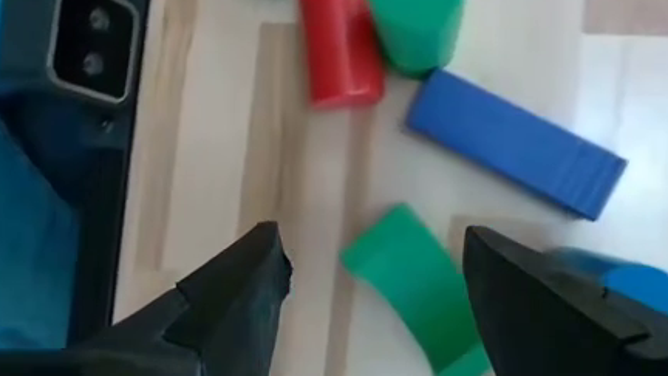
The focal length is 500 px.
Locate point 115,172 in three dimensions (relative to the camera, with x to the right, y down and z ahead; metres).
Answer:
(-0.098, -0.007, 0.224)

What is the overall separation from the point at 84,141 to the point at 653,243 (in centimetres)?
23.6

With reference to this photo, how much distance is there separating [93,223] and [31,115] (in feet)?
1.50

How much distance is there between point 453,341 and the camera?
0.580ft

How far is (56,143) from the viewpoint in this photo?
1.978 feet

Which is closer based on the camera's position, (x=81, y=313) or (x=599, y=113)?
(x=599, y=113)

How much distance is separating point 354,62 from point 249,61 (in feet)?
0.18

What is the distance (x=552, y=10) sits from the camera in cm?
19.1

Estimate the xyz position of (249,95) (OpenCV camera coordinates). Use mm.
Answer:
(-36, -40, 214)

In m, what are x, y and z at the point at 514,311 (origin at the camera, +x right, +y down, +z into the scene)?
(0.029, 0.020, 0.083)

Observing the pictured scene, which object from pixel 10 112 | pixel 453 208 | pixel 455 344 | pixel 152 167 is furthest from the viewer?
pixel 10 112

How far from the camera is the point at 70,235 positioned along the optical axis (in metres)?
0.57

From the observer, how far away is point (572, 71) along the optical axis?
19.0cm

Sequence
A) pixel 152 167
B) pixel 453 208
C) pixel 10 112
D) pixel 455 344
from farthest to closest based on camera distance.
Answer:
pixel 10 112 > pixel 152 167 > pixel 453 208 > pixel 455 344

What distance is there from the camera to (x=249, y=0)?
215mm

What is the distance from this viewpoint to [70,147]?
0.61 metres

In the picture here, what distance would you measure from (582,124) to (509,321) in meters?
0.13

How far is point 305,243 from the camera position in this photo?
0.21 meters

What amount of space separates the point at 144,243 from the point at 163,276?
17 millimetres

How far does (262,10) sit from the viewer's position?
214 mm

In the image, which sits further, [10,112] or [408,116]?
[10,112]

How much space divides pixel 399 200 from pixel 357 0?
0.08 meters

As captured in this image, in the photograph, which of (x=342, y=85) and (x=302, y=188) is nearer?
(x=342, y=85)
